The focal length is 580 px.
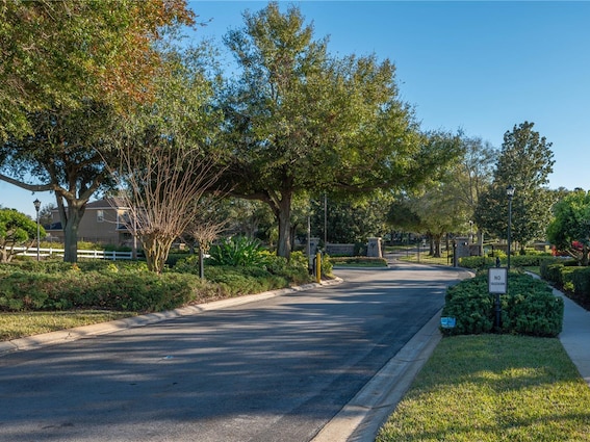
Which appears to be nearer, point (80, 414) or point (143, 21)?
point (80, 414)

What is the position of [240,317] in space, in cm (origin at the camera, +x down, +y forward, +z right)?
(226, 1342, -127)

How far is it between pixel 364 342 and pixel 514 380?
393 centimetres

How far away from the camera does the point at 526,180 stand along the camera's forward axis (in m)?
46.6

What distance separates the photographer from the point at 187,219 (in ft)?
58.7

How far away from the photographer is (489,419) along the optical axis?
533 cm

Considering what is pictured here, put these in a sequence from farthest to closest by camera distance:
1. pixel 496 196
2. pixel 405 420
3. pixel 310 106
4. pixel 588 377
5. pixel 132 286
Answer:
pixel 496 196 > pixel 310 106 > pixel 132 286 > pixel 588 377 > pixel 405 420

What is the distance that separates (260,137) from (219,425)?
16344 mm

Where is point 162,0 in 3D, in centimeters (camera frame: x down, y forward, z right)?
(-448, 1163, -268)

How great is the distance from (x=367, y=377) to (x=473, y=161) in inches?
1936

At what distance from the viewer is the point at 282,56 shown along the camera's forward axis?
888 inches

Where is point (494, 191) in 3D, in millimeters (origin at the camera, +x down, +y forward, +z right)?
(-2373, 47194, 16263)

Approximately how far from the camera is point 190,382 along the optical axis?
731 centimetres

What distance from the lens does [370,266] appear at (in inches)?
1693

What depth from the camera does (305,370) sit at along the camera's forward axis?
26.5ft

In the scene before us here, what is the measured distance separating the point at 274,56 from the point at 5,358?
54.5 ft

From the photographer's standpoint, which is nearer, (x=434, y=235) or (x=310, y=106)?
(x=310, y=106)

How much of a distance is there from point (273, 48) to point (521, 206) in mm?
30456

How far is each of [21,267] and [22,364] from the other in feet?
32.8

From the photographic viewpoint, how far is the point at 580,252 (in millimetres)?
24775

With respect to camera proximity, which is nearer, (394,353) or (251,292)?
(394,353)

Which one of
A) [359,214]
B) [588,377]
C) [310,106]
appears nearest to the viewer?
[588,377]

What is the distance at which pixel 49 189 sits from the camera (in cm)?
2320
